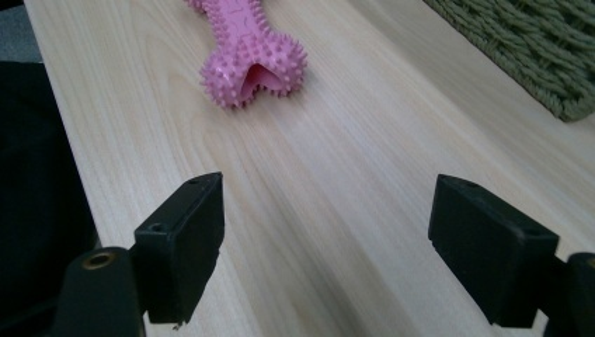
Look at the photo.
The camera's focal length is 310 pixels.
Operator: Estimate how far from the lens the toy is. (in cm)
Not visible? Then just say none.
Robot: ~16.1 centimetres.
Operator: What's the range from the camera to pixel (567,215)? (in cm)
Robot: ~14.6 centimetres.
Operator: Determine the distance from pixel (278,188) to pixel (14,121). (in cm)
Robot: ~25.3 centimetres.
